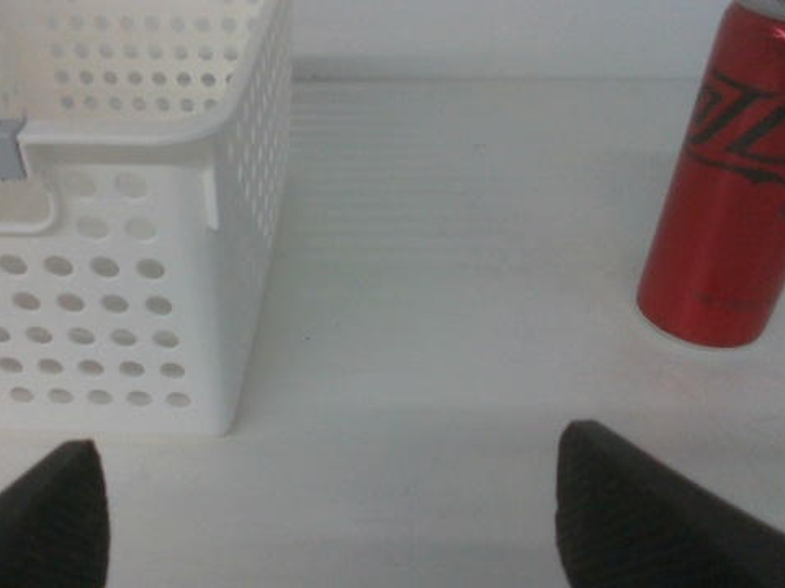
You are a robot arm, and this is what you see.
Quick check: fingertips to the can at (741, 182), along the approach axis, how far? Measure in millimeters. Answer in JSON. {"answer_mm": 171}
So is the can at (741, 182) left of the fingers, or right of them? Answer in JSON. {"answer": "right"}
